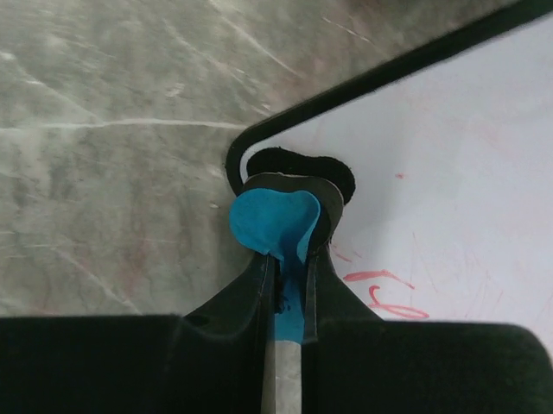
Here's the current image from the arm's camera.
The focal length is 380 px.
Guess how far the surface at (334,90) is from the lens.
Answer: approximately 15 centimeters
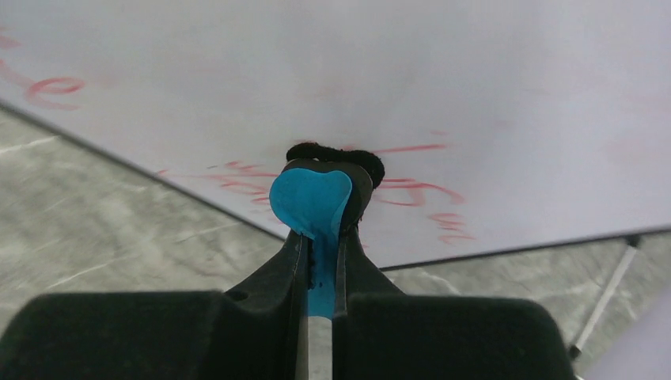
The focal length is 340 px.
Guess how far the surface at (81,257) is from the lens.
Answer: approximately 20 centimeters
